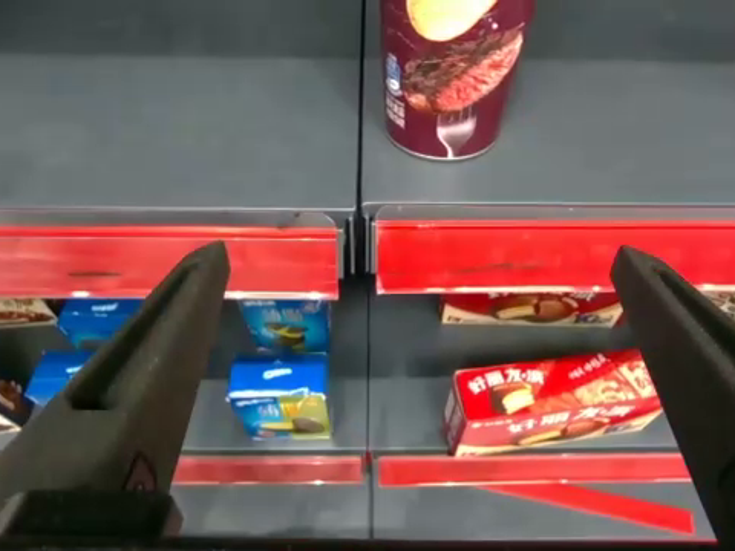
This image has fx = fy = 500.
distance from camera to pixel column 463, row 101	26.5 cm
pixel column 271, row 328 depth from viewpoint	61.4 cm
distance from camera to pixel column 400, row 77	26.0 cm
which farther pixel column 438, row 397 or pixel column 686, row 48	pixel column 438, row 397
